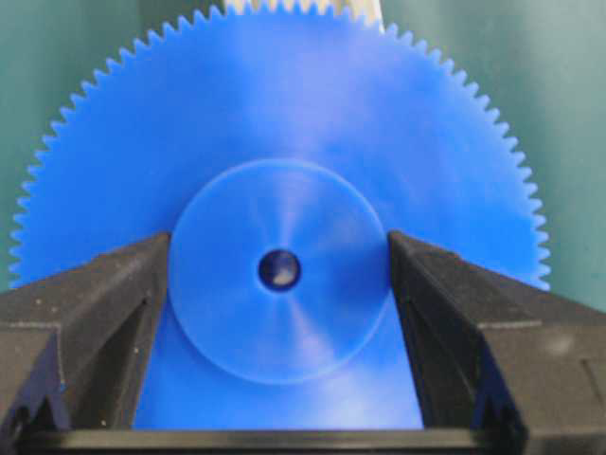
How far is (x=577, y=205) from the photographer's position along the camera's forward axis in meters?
0.23

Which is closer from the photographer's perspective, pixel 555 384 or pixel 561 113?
pixel 555 384

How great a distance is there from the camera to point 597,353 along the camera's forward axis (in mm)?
90

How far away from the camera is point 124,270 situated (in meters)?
0.13

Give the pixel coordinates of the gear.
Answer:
(285, 190)

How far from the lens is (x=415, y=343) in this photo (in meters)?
0.14

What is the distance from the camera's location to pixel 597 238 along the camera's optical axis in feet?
0.75

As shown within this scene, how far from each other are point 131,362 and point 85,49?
0.19m

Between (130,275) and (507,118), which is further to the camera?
(507,118)

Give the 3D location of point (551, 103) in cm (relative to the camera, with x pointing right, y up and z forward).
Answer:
(10.1, 4.7, 23.4)

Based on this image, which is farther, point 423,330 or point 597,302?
point 597,302

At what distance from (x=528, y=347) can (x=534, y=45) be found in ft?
0.58

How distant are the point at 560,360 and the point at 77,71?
25.0cm

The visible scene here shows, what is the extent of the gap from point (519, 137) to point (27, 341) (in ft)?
0.66

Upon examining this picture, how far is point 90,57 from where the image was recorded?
27.5 cm

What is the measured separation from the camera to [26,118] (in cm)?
28.2

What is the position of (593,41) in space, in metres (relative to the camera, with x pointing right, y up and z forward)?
(0.116, 0.070, 0.231)

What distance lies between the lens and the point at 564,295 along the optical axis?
0.759 feet
